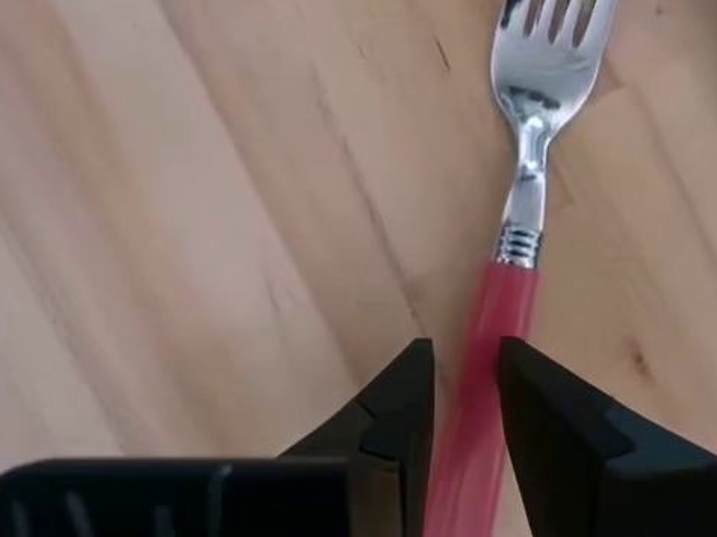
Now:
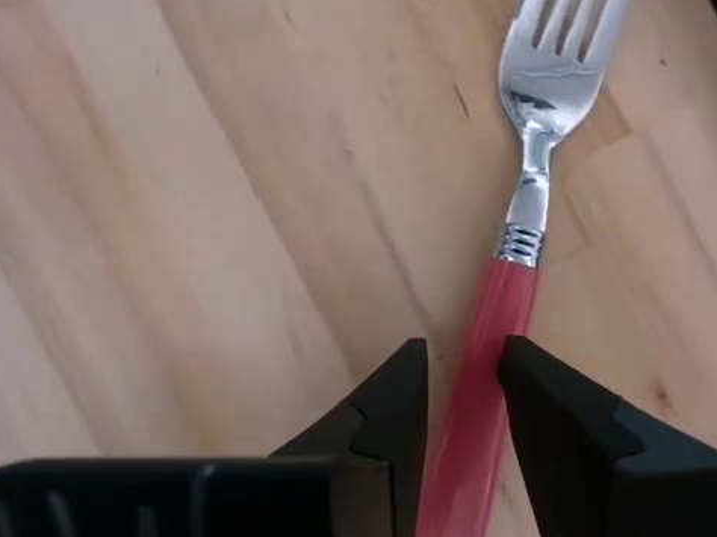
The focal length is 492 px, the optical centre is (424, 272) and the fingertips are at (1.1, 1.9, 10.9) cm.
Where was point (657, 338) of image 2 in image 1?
[641, 310]
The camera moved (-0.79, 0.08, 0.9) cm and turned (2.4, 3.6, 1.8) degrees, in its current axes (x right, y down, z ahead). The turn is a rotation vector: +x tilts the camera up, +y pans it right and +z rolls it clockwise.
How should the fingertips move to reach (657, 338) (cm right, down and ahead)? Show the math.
In image 1: (641, 310)
Lens distortion: small
With the camera's turn undone = (641, 310) rotated by (-2.4, -3.6, -1.8) degrees = (607, 323)
Disparity in x = 607 − 657 = -50 px
Pixels from centre = 607 − 424 = 183 px
Depth = (focal length × move right − pixels from centre × move ahead) ÷ disparity = (492 × (-0.79) − 183 × 0.9) ÷ (-50) = (-388.68 − 164.7) ÷ (-50) = -553.38 ÷ (-50) = 11.1 cm
Right of the camera = (x − centre x) × depth ÷ focal length = (657 − 424) × 11.1 ÷ 492 = 5.3 cm
Down from the camera = (y − centre y) × depth ÷ focal length = (338 − 272) × 11.1 ÷ 492 = 1.5 cm
From the fingertips = (right, down, depth) − fingertips = (5.3, 1.5, 11.1) − (1.1, 1.9, 10.9) = (4.2, -0.4, 0.2) cm
Would closing now pinch that exact spot? maybe
